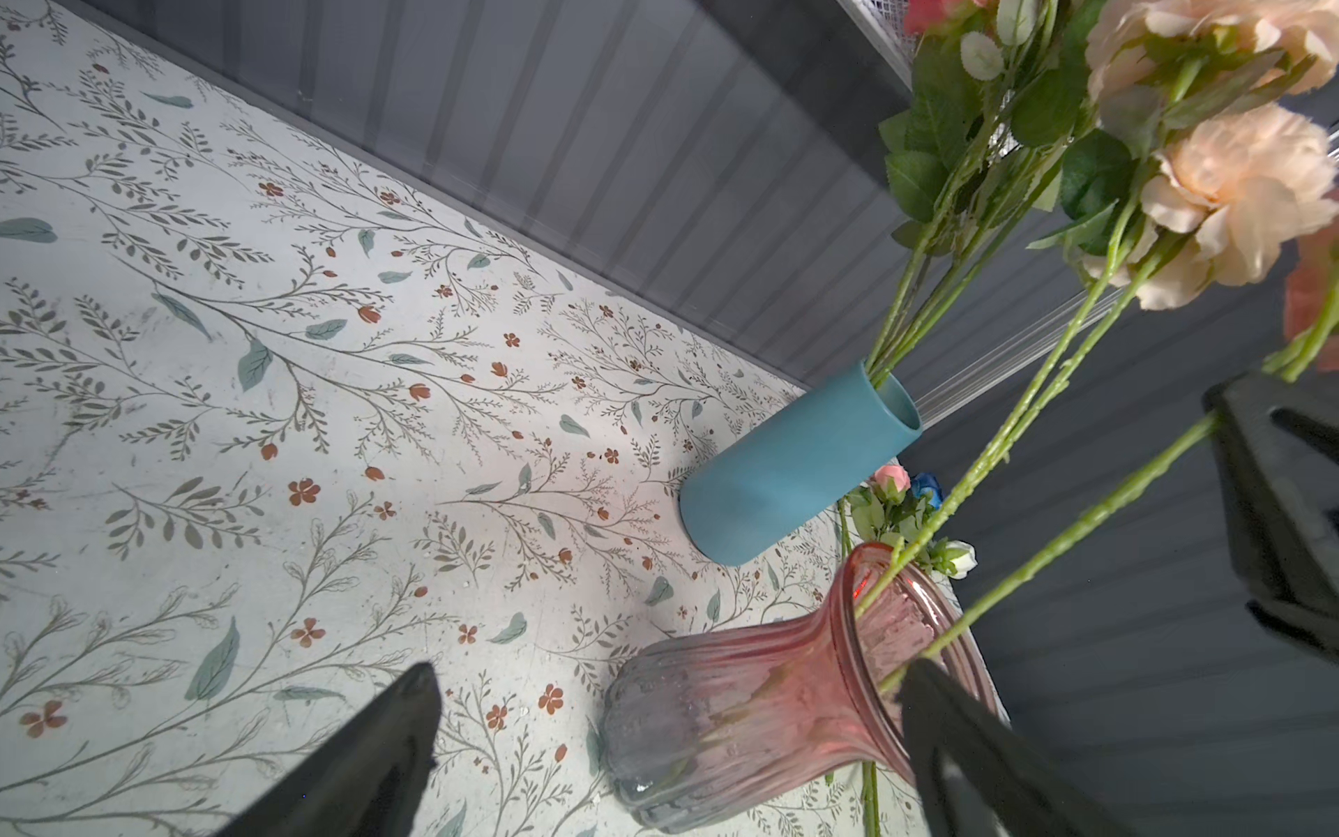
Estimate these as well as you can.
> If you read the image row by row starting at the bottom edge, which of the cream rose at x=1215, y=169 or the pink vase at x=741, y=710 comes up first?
the pink vase
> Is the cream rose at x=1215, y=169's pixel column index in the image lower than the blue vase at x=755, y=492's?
no
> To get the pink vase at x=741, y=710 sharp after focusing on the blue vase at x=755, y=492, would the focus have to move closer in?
yes
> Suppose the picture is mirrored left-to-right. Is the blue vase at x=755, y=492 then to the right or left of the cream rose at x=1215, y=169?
right
